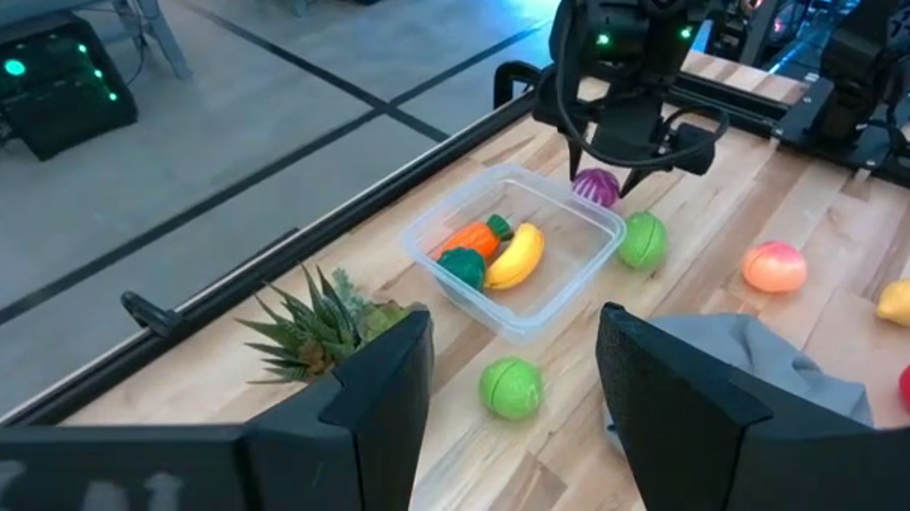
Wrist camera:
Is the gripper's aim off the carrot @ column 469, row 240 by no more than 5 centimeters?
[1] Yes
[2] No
[2]
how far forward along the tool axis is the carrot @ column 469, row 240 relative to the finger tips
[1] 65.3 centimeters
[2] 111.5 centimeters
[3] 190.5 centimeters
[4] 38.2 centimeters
[4]
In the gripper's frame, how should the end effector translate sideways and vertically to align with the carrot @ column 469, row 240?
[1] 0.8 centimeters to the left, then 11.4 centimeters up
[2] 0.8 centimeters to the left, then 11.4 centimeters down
[2]
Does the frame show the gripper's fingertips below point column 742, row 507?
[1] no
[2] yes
[1]
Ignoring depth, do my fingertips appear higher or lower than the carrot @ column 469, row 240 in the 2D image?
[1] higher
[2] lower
[2]
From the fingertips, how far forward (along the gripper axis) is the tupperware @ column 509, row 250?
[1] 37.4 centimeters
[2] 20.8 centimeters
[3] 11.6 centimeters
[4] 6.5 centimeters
[1]
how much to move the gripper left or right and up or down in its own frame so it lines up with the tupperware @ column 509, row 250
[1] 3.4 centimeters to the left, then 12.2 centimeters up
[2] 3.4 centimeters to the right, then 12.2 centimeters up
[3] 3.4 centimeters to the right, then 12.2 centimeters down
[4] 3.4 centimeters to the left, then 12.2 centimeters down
[3]
